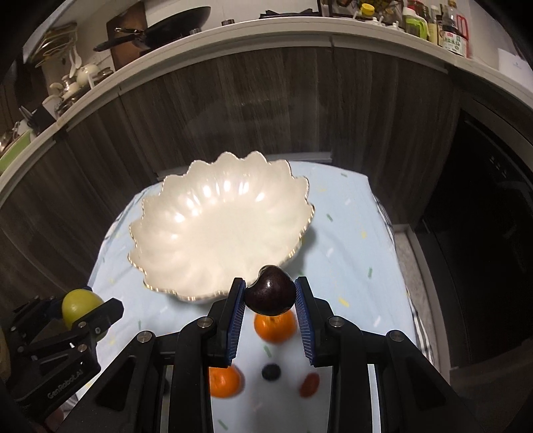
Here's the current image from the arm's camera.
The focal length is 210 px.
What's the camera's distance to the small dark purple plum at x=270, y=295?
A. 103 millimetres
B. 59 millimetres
A
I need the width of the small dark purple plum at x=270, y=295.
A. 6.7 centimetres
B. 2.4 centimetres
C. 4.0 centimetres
B
